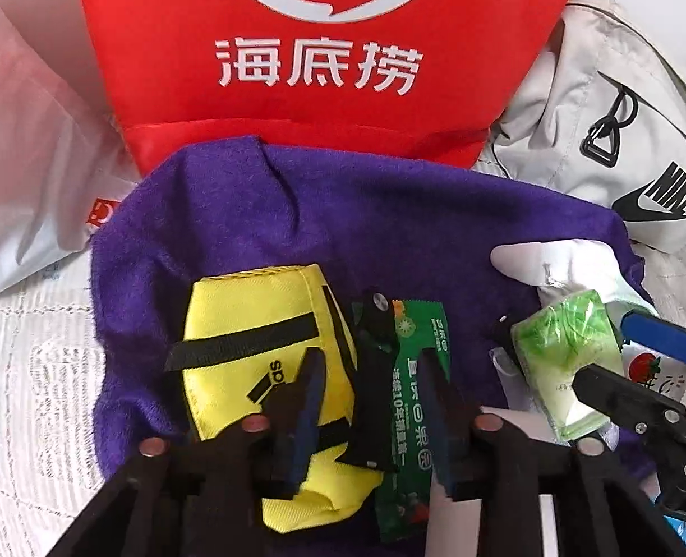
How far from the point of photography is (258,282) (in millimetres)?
134

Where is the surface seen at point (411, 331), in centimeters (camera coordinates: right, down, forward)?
(3.6, 2.8, 17.5)

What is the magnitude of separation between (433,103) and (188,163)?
135mm

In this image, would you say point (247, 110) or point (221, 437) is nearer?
point (221, 437)

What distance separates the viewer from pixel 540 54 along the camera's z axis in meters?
0.184

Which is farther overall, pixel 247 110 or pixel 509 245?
pixel 509 245

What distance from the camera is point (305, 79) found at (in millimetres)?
144

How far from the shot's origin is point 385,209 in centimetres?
20.7

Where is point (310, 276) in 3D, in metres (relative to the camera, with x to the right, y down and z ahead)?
(-0.014, -0.001, 0.147)

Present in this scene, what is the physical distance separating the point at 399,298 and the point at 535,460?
0.435 ft

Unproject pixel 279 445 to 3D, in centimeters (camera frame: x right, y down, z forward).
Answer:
(-1.6, 4.1, 7.7)

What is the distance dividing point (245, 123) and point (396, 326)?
13.4cm

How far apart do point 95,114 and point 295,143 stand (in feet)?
0.430

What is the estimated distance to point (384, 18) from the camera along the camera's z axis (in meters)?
0.114

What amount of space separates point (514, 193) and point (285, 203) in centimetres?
14.7

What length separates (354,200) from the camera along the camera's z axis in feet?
0.663

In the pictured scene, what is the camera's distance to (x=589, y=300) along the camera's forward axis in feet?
0.499

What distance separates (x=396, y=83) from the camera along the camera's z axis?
0.148m

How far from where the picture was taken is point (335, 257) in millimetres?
191

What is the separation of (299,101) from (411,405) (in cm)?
16.0

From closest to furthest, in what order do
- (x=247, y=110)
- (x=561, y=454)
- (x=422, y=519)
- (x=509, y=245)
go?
(x=561, y=454), (x=422, y=519), (x=247, y=110), (x=509, y=245)

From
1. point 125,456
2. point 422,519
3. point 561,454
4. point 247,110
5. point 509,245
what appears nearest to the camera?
point 561,454

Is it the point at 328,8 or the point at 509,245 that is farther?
the point at 509,245
